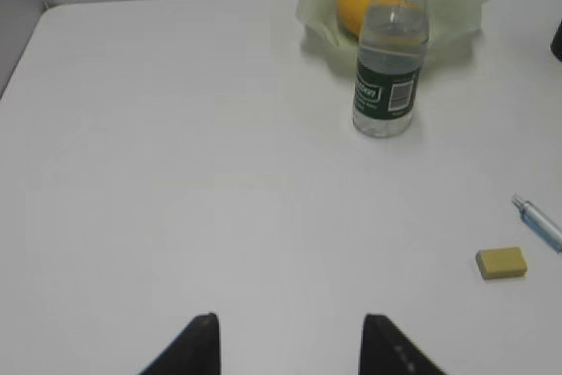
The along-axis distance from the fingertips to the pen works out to 28.2 centimeters.
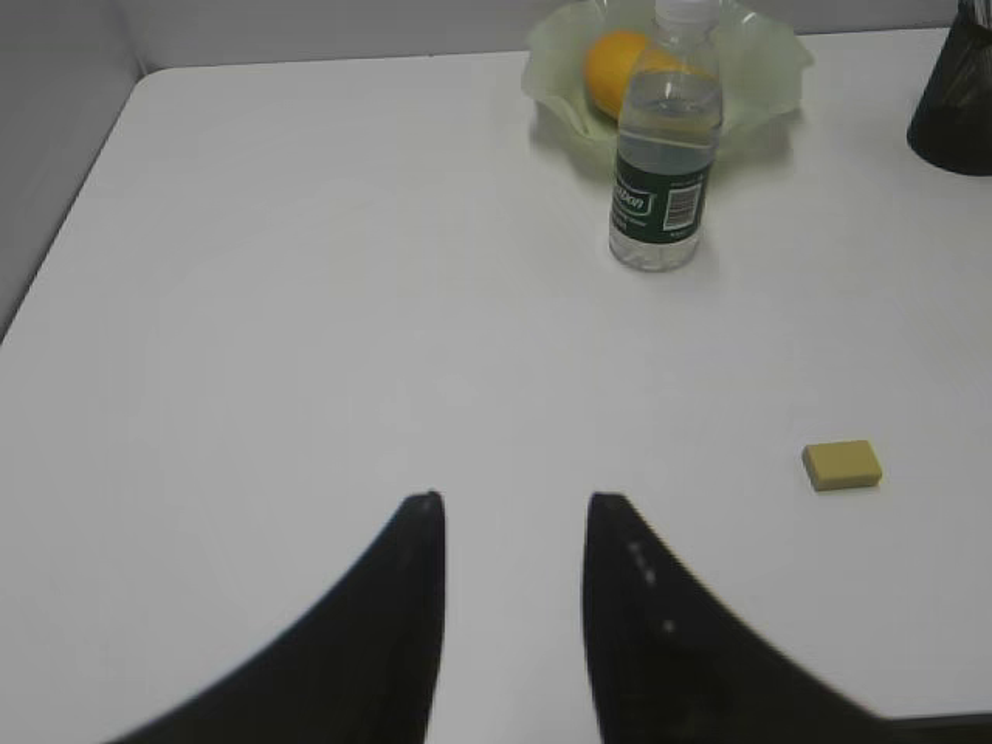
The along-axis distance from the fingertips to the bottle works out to 33.9 centimeters.
